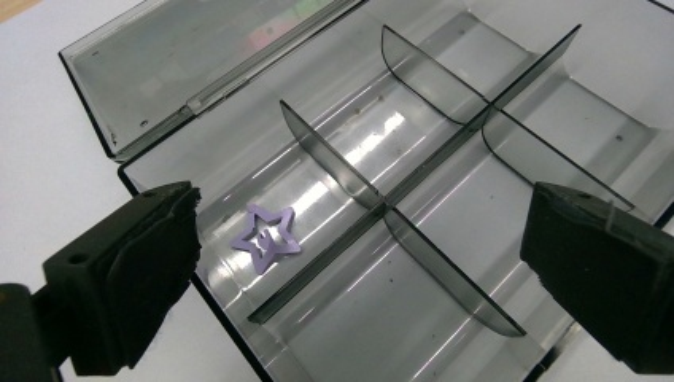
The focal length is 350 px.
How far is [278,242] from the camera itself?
0.465 ft

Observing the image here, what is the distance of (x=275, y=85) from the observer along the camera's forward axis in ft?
0.574

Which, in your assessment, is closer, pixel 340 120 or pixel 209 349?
pixel 209 349

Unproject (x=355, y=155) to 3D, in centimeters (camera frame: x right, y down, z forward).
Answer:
(0.8, -1.6, 15.6)

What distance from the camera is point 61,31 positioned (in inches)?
7.91

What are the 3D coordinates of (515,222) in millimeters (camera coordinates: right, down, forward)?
(73, 13, 141)

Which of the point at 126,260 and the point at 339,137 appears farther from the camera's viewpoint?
the point at 339,137

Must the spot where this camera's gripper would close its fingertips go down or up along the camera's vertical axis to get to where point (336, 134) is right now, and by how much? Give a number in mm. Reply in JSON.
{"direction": "up", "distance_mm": 28}

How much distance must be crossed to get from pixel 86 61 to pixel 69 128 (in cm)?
4.4

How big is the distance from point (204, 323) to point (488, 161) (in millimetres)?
136

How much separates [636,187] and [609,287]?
0.114 meters

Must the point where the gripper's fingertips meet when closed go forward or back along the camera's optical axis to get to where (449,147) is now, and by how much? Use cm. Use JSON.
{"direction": "forward", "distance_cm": 2.4}

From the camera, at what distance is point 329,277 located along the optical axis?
13.6 centimetres

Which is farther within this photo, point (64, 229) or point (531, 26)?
point (531, 26)

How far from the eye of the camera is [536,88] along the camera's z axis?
16.7 centimetres

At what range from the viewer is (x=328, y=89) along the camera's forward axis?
0.171m

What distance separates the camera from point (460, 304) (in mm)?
130

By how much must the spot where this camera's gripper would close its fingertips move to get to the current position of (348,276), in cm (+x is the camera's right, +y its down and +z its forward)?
(-0.5, 3.1, 2.4)

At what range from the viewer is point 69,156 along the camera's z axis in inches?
6.55

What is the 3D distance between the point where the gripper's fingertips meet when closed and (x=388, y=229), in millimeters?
31

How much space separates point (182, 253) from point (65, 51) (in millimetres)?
189

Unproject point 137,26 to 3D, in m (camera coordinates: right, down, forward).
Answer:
(-0.116, -0.096, 0.199)

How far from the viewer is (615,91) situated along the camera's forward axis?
16.5cm

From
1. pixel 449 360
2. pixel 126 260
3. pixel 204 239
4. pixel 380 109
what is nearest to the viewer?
pixel 126 260

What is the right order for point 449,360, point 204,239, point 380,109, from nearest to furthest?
1. point 449,360
2. point 204,239
3. point 380,109

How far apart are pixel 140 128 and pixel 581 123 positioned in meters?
0.210

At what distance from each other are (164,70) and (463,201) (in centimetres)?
16.6
